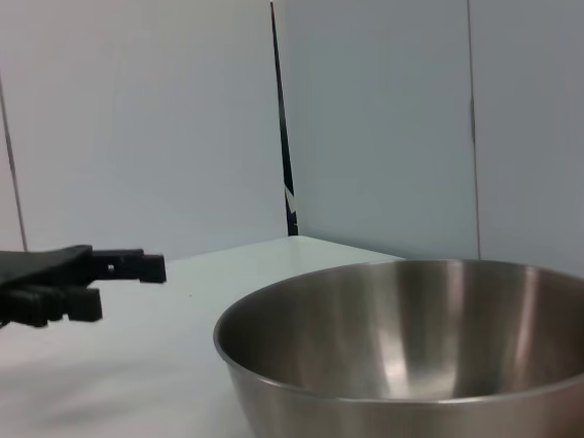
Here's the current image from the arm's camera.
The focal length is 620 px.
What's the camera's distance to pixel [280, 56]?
103.8 centimeters from the camera.
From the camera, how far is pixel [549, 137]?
Depth: 62.8 centimeters.
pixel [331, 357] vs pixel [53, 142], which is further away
That's pixel [53, 142].
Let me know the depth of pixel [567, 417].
Around 28.2 centimeters.
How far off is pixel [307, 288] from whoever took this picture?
Looks like 46.4 centimeters.
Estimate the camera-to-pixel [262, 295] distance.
Estimated at 44.1 centimeters.
